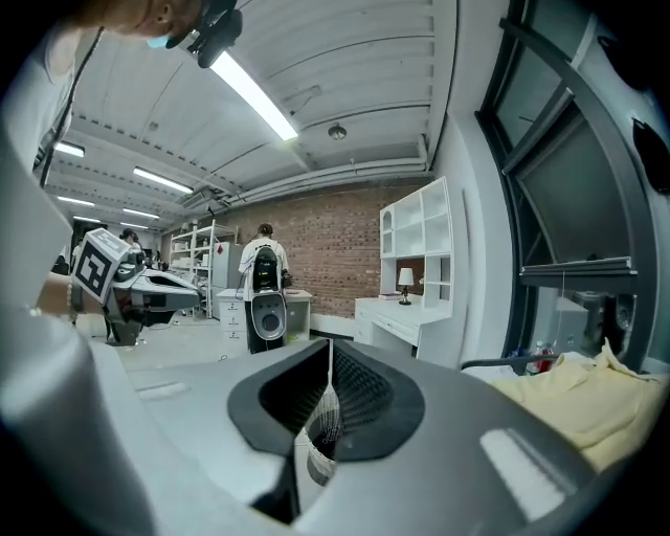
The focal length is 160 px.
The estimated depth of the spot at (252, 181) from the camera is 9 feet.
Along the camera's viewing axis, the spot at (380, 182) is 7 feet out.
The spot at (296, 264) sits 9 feet from the camera.
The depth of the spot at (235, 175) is 8 feet.
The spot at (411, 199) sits 4 feet from the camera.
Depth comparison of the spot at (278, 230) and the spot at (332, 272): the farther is the spot at (278, 230).
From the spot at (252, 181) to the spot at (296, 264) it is 6 feet.
